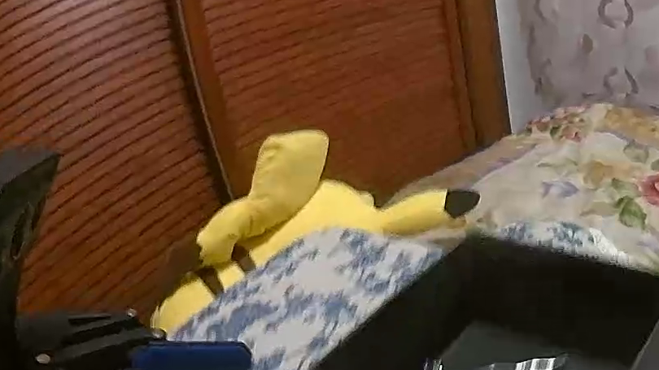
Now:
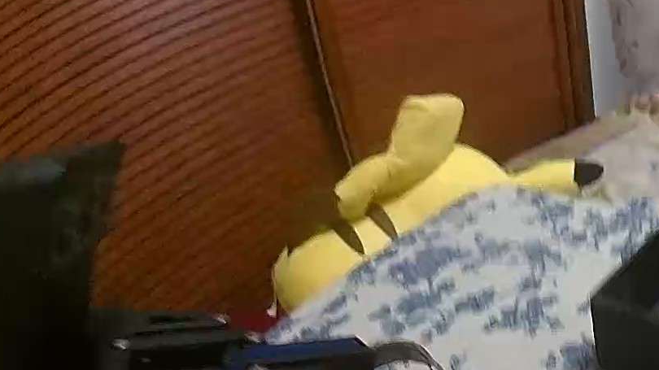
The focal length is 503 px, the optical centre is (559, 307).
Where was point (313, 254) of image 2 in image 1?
[177, 305]
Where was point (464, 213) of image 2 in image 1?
[286, 263]
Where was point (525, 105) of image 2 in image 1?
[420, 132]
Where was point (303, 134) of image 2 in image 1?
[186, 178]
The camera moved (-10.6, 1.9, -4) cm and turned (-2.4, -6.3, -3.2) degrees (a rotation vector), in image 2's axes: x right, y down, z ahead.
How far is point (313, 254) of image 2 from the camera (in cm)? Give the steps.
In image 1: (177, 305)
Lens distortion: too large to triangulate
Depth by eye ≈ 60.2 cm
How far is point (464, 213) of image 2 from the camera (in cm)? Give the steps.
In image 1: (286, 263)
Lens distortion: too large to triangulate
Depth by eye ≈ 46.6 cm
